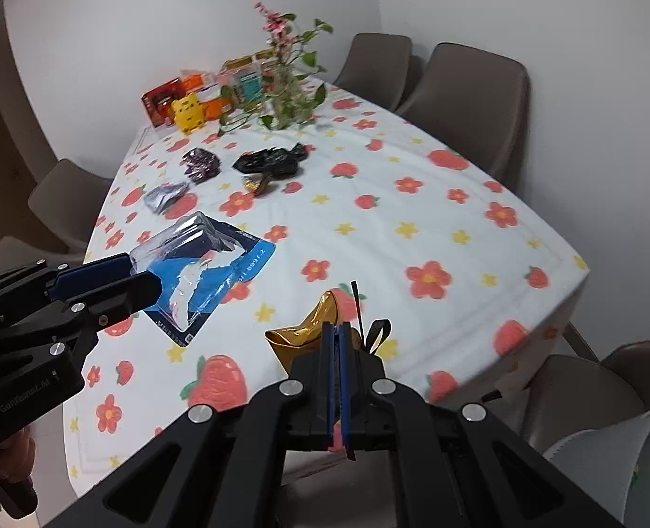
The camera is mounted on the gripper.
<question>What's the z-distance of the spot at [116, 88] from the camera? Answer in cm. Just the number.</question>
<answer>85.5</answer>
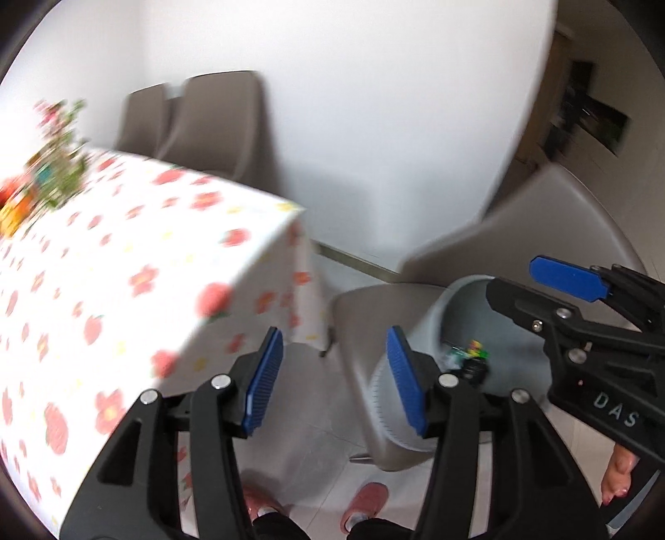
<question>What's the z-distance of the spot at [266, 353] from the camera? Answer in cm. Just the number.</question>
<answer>9.7</answer>
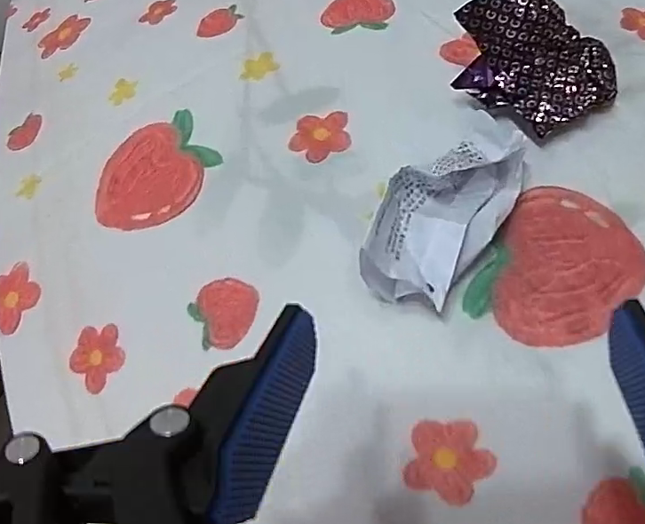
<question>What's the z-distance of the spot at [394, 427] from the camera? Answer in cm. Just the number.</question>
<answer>20.7</answer>
